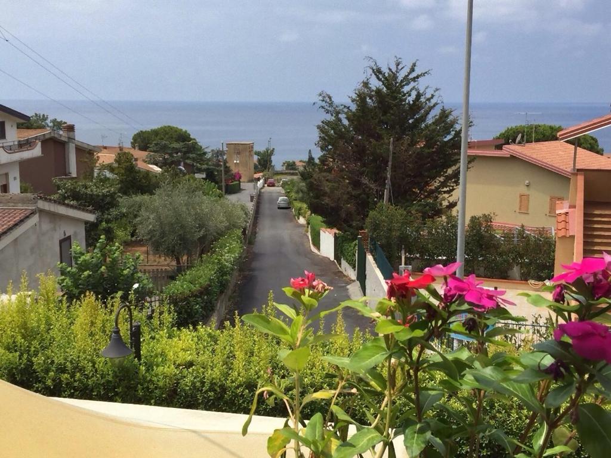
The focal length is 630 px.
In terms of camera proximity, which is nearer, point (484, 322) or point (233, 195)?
point (484, 322)

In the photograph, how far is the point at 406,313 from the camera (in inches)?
92.5

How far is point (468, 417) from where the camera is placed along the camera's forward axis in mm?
4719

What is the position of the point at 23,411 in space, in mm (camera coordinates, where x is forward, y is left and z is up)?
(3652, 1636, -1058)

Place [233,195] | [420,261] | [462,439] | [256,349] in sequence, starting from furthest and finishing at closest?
[233,195] > [420,261] > [256,349] > [462,439]

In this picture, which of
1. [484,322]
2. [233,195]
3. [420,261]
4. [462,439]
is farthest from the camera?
[233,195]

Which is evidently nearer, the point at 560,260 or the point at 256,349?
the point at 256,349

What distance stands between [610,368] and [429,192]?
30673mm

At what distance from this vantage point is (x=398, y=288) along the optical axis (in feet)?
7.63

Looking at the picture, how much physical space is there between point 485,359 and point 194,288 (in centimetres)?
1619

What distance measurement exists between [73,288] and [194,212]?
17097mm

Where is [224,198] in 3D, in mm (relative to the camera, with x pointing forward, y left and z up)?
(36750, 4755, 1794)

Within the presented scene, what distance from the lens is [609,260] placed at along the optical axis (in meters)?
2.20

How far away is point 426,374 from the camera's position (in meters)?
5.55

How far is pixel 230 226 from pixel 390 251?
11.1 metres

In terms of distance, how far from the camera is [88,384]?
706 cm

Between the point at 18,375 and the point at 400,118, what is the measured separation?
88.2 ft

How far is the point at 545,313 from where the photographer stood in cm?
1791

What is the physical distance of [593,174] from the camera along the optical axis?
16359 millimetres

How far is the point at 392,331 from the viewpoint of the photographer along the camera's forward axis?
7.31 ft

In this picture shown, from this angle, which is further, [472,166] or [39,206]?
[472,166]

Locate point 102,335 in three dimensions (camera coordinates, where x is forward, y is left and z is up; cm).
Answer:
(743, 239, -126)

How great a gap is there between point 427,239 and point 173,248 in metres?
11.5
